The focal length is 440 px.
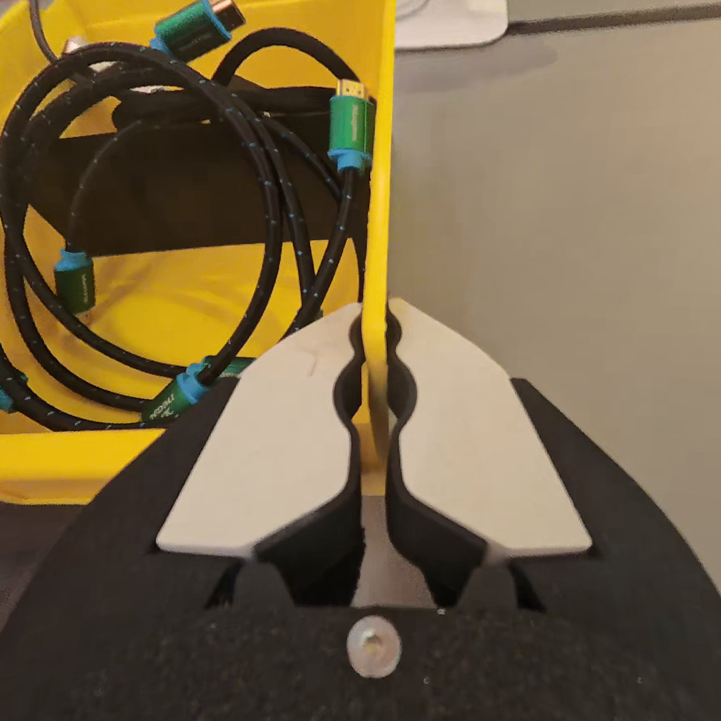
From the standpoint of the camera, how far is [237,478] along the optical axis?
7.5 cm

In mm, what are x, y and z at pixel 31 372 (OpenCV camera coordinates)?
(-162, 5, 227)

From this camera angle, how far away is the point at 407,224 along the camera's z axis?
0.27 m

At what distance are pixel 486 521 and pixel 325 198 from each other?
199mm

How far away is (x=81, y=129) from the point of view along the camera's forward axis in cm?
27.3

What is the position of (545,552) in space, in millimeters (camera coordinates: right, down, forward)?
(26, 27, 63)

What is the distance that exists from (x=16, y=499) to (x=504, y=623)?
0.589 ft

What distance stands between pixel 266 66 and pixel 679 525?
34.0 cm

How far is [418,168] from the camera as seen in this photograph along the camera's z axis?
29.1 centimetres

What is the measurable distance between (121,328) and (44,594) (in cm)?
20.6

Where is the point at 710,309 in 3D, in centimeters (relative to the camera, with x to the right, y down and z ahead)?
(17.4, -2.6, 21.1)

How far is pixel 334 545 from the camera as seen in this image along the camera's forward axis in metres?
0.07

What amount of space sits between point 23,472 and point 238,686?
5.40 inches

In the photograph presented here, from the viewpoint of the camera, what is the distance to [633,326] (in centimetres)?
21.3

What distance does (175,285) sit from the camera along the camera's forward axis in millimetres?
252

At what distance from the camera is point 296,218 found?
167 mm

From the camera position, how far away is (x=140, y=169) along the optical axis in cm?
22.1
